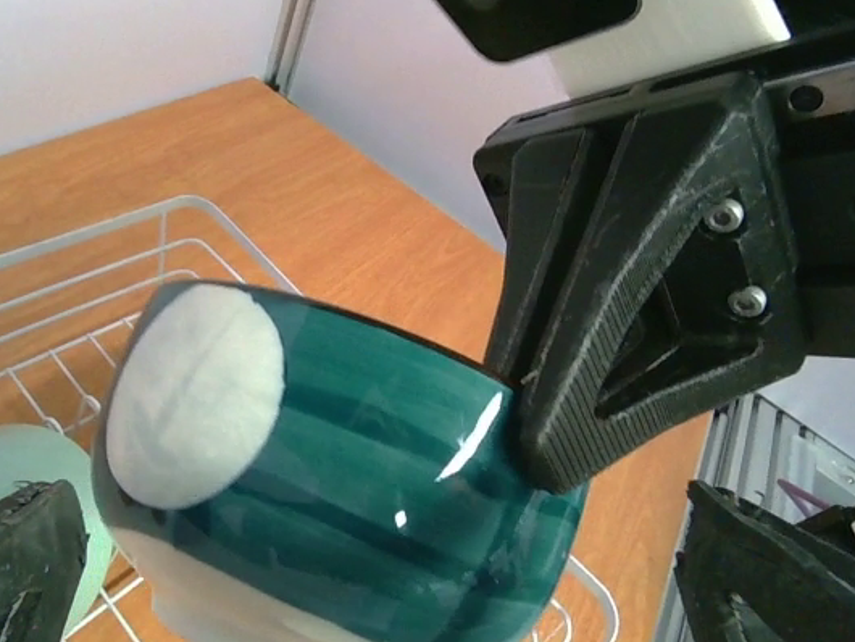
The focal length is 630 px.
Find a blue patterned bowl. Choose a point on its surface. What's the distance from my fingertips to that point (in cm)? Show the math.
Where the fingertips would meet: at (376, 522), depth ≈ 9.5 cm
Blue patterned bowl: at (325, 513), depth ≈ 9.9 cm
Ahead = object depth − fingertip depth = 9.9 − 9.5 = 0.4 cm
Right of the fingertips ≈ -0.8 cm
Down from the fingertips ≈ 0.0 cm
Distance = √(ahead² + right² + down²) = √(0.4² + (-0.8)² + 0.0²) = 0.9 cm
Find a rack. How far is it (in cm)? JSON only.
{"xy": [13, 336], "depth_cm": 46.9}
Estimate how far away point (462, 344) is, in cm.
63.6
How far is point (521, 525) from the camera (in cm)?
10.7
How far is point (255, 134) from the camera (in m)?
0.758
